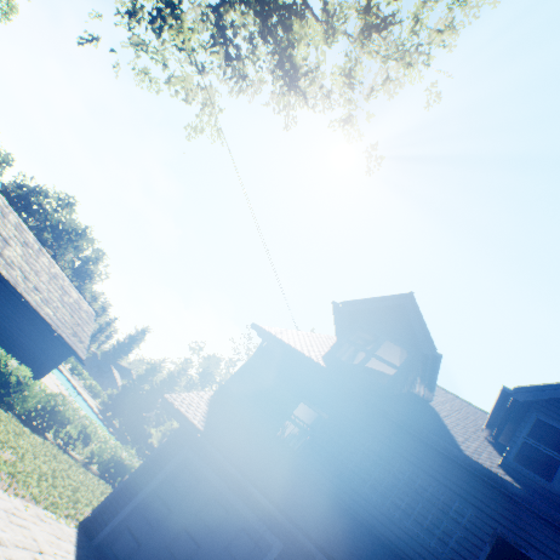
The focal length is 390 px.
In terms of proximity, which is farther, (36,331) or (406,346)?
(36,331)

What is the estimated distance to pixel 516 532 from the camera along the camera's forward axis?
7.34 m

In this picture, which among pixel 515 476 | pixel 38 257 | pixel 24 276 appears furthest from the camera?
pixel 38 257

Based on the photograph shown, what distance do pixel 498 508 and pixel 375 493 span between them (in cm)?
244

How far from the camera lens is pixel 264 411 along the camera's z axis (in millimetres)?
10162

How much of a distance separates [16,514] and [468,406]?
13.7 meters

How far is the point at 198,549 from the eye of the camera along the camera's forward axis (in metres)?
8.02

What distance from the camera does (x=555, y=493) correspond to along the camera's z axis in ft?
25.9

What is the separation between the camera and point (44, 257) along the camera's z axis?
19470mm

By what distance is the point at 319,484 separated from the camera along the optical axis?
28.2 feet

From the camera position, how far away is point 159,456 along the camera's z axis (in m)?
9.72

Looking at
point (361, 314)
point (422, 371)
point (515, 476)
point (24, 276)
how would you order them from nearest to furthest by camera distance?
point (515, 476), point (422, 371), point (361, 314), point (24, 276)

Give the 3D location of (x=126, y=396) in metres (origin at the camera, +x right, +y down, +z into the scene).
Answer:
(-23.17, 17.88, 56.32)

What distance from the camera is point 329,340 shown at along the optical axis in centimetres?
1493

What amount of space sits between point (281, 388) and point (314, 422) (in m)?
7.12

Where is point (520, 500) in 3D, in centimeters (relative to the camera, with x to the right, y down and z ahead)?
(478, 442, 750)

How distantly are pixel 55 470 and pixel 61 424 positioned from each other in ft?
22.6

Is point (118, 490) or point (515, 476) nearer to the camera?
point (515, 476)

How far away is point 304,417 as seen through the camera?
15.7m

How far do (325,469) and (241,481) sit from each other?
2263mm

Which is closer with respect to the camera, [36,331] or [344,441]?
[344,441]

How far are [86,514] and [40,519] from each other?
2.67 metres

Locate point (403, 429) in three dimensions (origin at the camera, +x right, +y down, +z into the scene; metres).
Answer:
(2.96, 3.66, 9.17)
